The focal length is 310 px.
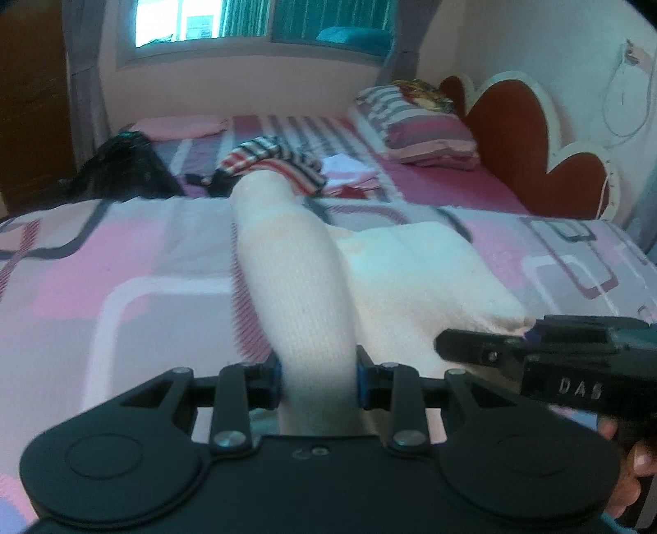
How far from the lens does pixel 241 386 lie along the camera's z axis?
0.09 m

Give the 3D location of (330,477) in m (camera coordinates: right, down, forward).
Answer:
(0.002, 0.039, 0.051)

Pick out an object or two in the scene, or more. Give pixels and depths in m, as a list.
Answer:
- red headboard (513, 136): 1.224 m
- cream knitted garment (299, 283): 0.141 m
- striped garment (279, 162): 0.813 m
- pink patterned bedspread (122, 267): 0.295 m
- black bag (122, 168): 0.618 m

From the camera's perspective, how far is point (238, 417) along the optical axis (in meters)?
0.07

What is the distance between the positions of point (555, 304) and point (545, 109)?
123.8 centimetres

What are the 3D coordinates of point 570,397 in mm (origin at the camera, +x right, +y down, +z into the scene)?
(101, 48, 86)

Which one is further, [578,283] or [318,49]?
[318,49]

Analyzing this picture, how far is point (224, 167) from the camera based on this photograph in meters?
0.84

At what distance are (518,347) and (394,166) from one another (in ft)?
4.27

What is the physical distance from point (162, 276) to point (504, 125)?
1694mm

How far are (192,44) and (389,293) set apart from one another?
1.86 meters

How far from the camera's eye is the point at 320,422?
123 millimetres

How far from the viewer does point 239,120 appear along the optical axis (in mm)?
1517

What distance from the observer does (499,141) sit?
1321mm

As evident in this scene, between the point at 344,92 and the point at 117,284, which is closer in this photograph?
the point at 117,284

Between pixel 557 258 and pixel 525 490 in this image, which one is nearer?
pixel 525 490

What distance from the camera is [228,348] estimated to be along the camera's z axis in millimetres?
254

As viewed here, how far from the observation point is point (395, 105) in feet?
4.38
